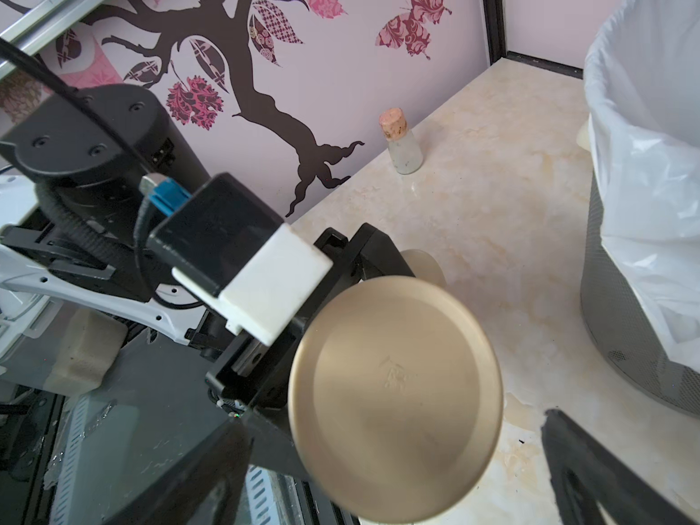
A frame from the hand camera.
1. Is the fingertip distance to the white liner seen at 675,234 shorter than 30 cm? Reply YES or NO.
YES
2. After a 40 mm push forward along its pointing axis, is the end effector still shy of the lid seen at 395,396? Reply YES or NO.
NO
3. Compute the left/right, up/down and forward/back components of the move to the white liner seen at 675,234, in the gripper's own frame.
right by 11.9 cm, up by 3.9 cm, forward by 5.8 cm
